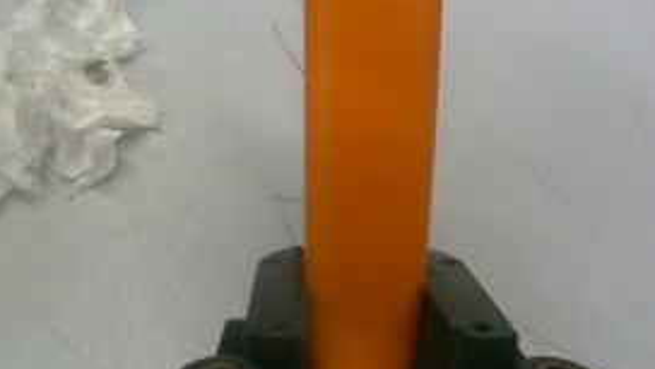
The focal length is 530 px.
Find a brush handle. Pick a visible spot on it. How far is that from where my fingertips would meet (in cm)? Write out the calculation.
Where the fingertips would meet: at (351, 292), depth ≈ 11.2 cm
Brush handle: at (367, 177), depth ≈ 8.5 cm
Ahead = object depth - fingertip depth = 8.5 - 11.2 = -2.7 cm
Right of the fingertips ≈ 0.0 cm
Down from the fingertips ≈ -2.0 cm
Straight-line distance = √(ahead² + right² + down²) = √((-2.7)² + 0.0² + (-2.0)²) = 3.4 cm
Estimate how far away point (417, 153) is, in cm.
8.5
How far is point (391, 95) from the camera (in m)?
0.082
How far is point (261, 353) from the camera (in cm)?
7.7
